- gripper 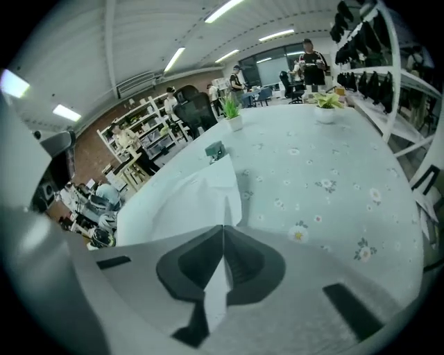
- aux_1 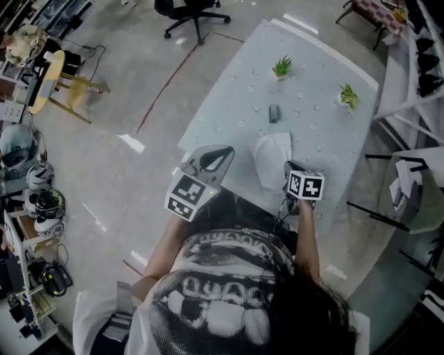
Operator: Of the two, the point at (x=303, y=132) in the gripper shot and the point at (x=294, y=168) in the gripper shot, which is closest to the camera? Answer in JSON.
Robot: {"answer": "point at (x=294, y=168) in the gripper shot"}
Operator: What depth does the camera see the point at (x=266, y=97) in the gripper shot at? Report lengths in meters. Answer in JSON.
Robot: {"answer_m": 2.60}
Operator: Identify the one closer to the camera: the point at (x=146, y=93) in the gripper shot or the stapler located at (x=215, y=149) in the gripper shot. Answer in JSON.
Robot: {"answer": "stapler located at (x=215, y=149) in the gripper shot"}
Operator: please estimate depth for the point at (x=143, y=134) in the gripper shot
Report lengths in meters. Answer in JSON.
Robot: {"answer_m": 2.93}
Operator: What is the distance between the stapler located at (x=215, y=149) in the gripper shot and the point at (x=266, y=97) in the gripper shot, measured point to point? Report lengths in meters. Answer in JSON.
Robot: {"answer_m": 3.55}
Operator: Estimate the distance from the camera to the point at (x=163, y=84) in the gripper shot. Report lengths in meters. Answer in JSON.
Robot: {"answer_m": 3.12}
